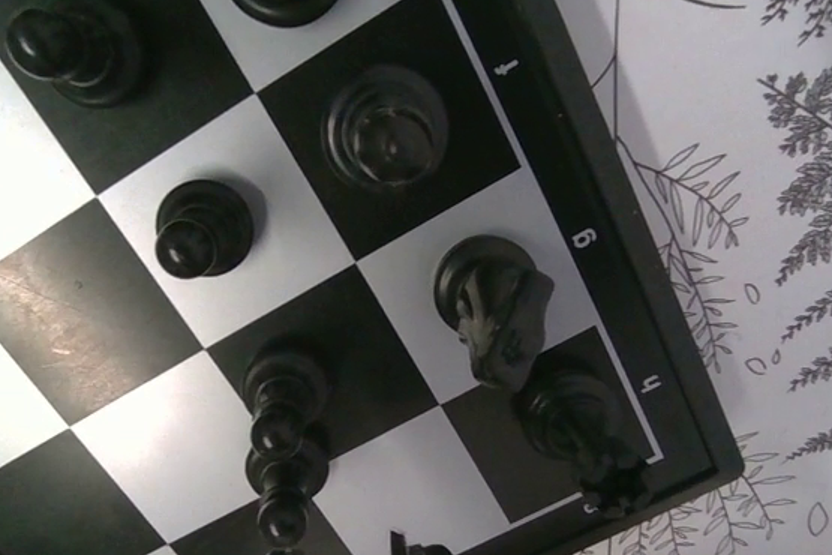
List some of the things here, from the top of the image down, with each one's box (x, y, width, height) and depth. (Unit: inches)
black chess pawn: [324, 66, 124, 124]; 2.9 in
black chess pawn: [154, 180, 101, 99]; 3.5 in
black chess pawn: [435, 236, 120, 156]; 3.8 in
black chess pawn: [243, 350, 87, 198]; 4.2 in
black chess pawn: [514, 368, 138, 151]; 4.3 in

